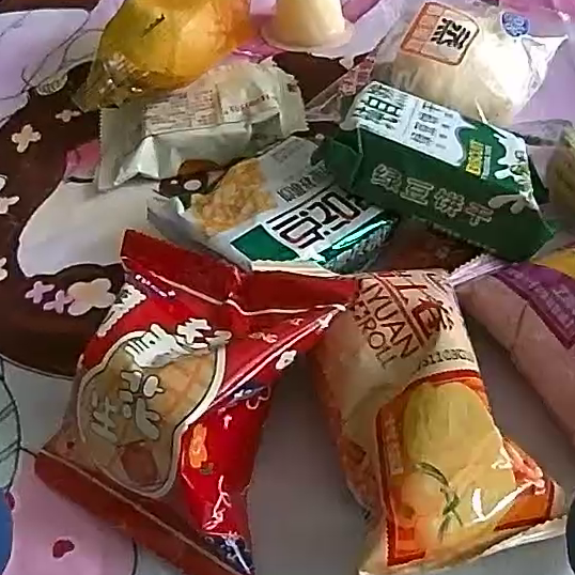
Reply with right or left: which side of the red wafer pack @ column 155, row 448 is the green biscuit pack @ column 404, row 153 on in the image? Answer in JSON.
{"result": "right"}
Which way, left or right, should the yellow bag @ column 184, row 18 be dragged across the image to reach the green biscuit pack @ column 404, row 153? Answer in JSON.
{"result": "right"}
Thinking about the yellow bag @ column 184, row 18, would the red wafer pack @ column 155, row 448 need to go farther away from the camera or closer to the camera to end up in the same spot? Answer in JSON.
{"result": "farther"}
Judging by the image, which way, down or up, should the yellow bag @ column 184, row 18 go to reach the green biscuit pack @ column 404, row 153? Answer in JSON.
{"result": "down"}
